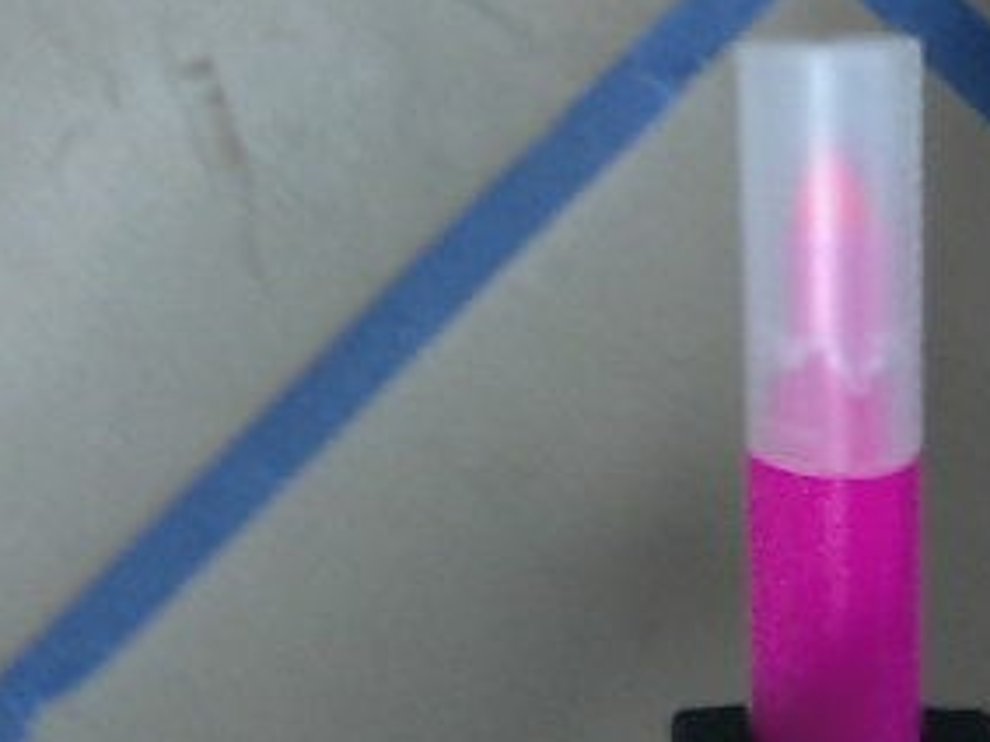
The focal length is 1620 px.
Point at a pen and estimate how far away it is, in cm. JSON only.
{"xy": [830, 106], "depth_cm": 13.7}
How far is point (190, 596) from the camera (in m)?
0.229
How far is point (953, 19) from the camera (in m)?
0.218
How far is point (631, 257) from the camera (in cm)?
22.3
